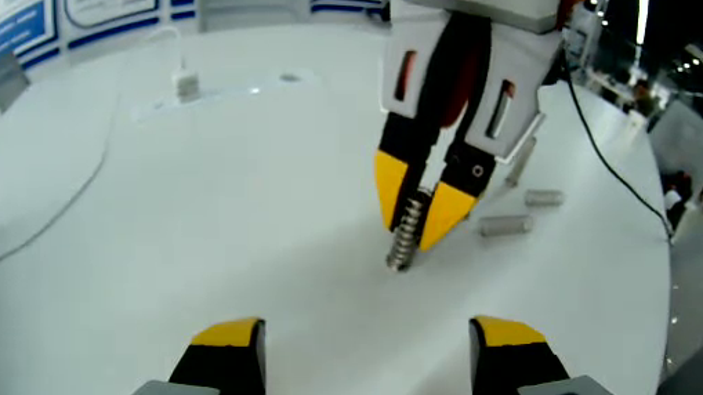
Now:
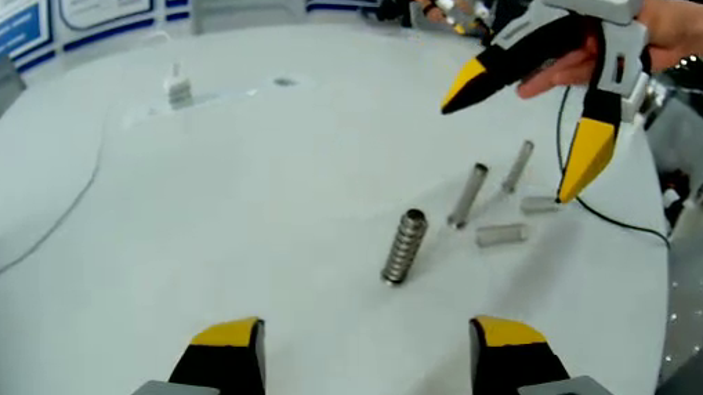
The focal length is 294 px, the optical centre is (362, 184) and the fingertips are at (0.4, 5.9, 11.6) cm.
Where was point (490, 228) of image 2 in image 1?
[494, 218]
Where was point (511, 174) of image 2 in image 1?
[514, 169]
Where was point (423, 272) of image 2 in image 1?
[426, 266]
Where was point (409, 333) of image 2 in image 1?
[412, 324]
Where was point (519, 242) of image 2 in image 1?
[523, 233]
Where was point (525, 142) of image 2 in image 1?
[529, 138]
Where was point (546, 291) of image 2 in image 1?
[548, 285]
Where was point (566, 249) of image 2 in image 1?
[569, 241]
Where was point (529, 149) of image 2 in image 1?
[532, 145]
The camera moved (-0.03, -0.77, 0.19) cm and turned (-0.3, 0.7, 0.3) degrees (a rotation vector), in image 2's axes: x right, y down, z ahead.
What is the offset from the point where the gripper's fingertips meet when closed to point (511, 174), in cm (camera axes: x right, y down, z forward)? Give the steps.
Match in image 1: (514, 169)
Lens distortion: too large to triangulate
Depth by eye ≈ 27.4 cm
Right of the camera ≈ 15.3 cm
Down from the camera ≈ -1.0 cm
From the fingertips = (right, down, depth) - fingertips = (15.3, -1.0, 27.4) - (0.4, 5.9, 11.6) = (14.9, -6.9, 15.8) cm
Between the fingers? no
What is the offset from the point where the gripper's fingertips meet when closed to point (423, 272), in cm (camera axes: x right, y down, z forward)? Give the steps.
Match in image 1: (426, 266)
Lens distortion: too large to triangulate
Depth by eye ≈ 19.0 cm
Right of the camera ≈ 4.1 cm
Down from the camera ≈ 6.0 cm
From the fingertips = (right, down, depth) - fingertips = (4.1, 6.0, 19.0) - (0.4, 5.9, 11.6) = (3.7, 0.1, 7.4) cm
Between the fingers? no
